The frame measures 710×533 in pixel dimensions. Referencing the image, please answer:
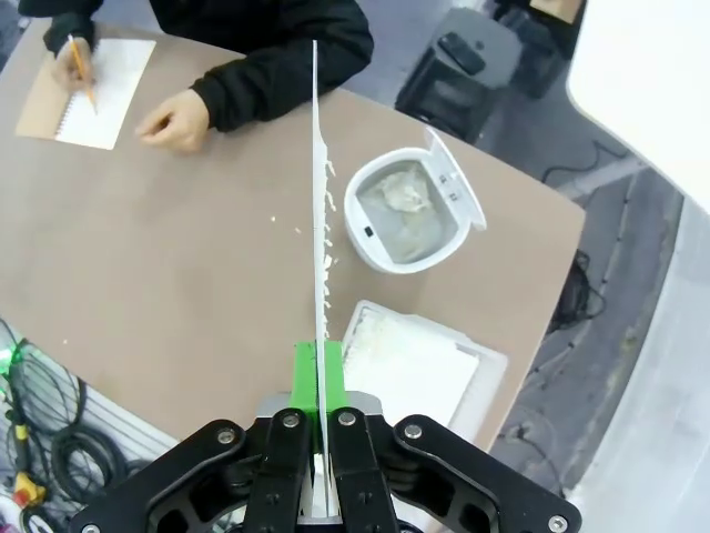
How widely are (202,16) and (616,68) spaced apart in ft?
2.54

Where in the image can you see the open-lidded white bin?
(405, 217)

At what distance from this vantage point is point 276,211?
1.855 feet

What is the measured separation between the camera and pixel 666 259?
4.718ft

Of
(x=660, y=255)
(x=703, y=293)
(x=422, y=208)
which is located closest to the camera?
(x=422, y=208)

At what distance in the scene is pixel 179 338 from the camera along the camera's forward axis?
0.56 metres

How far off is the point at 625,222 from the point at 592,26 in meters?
1.16

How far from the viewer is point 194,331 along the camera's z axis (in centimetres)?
56.3

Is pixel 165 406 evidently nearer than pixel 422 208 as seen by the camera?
No

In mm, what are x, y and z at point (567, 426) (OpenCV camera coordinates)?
(894, 637, 1470)

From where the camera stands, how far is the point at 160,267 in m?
0.56

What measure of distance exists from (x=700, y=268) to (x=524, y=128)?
0.95 m

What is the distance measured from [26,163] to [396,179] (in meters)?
0.68

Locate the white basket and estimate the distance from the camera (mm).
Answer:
(416, 368), 562 mm

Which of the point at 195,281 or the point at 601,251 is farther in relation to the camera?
the point at 601,251

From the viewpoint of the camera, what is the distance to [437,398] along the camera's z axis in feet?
1.85

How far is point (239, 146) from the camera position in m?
0.56

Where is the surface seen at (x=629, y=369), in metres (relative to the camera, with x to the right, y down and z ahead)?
(1.170, 0.397, 1.424)

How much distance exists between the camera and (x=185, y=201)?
56.2 centimetres
